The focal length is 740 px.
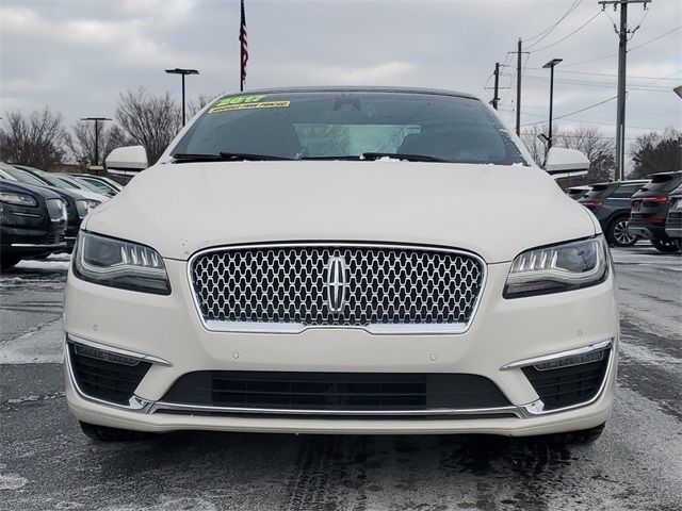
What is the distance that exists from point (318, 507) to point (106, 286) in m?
1.04

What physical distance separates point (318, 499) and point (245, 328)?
0.65 m

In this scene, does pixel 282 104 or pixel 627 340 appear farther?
pixel 627 340

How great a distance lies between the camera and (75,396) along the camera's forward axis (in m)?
2.62

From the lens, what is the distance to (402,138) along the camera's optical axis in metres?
3.76

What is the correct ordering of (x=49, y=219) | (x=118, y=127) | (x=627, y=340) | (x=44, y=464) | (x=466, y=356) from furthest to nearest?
(x=118, y=127) > (x=49, y=219) > (x=627, y=340) > (x=44, y=464) > (x=466, y=356)

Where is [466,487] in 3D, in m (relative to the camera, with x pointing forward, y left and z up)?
(2.63, -0.44, -0.82)

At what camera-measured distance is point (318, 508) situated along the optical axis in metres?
2.45

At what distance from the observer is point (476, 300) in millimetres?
2404

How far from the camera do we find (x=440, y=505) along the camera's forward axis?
97.7 inches

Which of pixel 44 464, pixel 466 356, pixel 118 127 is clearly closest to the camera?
pixel 466 356

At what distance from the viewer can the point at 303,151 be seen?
357cm

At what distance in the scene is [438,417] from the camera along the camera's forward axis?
7.86 ft

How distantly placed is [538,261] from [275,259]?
887mm

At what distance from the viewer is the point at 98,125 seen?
6056 cm

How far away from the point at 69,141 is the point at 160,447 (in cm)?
6478

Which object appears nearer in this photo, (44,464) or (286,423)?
(286,423)

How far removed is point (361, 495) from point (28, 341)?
354 cm

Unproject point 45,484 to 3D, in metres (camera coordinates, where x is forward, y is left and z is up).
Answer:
(2.65, 1.06, -0.82)

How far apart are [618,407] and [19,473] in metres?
2.71

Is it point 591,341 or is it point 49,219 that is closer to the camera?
point 591,341

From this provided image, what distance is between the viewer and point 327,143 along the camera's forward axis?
12.1ft

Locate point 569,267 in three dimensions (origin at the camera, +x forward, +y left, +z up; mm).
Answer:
(2555, -789, -42)
